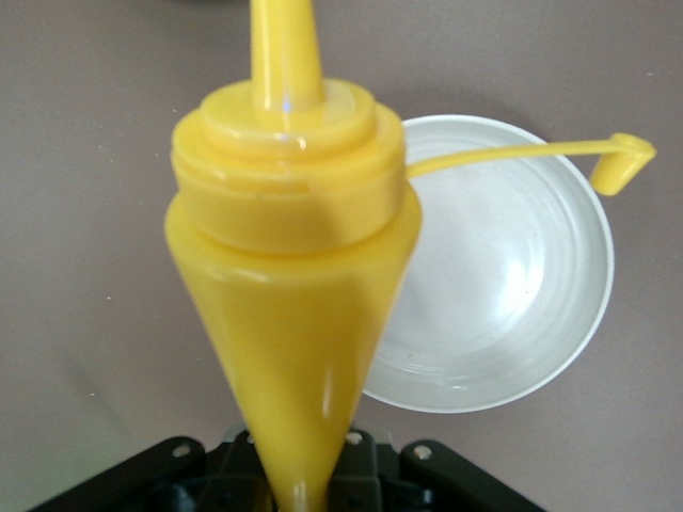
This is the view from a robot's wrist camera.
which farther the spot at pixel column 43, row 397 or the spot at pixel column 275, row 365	spot at pixel column 43, row 397
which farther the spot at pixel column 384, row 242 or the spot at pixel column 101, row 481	spot at pixel column 384, row 242
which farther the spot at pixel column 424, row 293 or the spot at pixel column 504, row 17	spot at pixel column 424, row 293
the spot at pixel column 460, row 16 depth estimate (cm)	23
